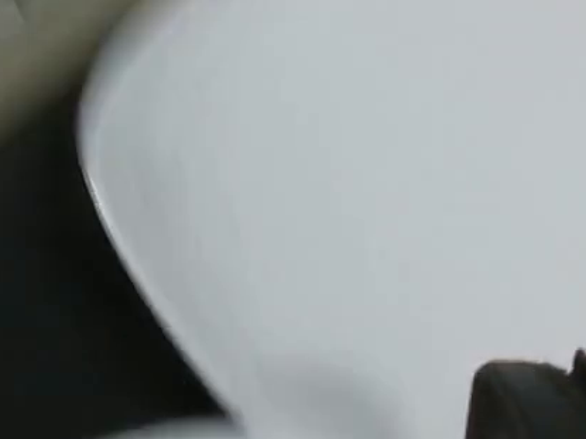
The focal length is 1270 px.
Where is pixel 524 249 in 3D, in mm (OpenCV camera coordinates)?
(67, 8, 395)

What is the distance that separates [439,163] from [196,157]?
0.257ft

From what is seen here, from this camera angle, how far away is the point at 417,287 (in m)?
0.376

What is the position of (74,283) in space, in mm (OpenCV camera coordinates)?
(-57, 17, 329)

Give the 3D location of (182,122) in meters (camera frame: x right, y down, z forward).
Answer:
(-0.029, -0.026, 0.341)

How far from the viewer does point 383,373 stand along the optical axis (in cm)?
36.7

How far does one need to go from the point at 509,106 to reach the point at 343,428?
4.33 inches

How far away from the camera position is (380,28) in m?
0.374

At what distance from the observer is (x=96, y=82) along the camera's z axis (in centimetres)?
32.9

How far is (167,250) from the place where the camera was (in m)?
0.336

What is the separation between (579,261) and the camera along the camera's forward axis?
0.405 metres

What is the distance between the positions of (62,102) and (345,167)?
3.34 inches

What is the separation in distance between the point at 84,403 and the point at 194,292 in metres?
0.041

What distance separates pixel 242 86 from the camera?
351 mm

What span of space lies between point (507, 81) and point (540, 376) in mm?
288

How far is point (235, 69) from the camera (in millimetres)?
350

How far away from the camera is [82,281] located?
33.1 centimetres

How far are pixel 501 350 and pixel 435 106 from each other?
0.074 m
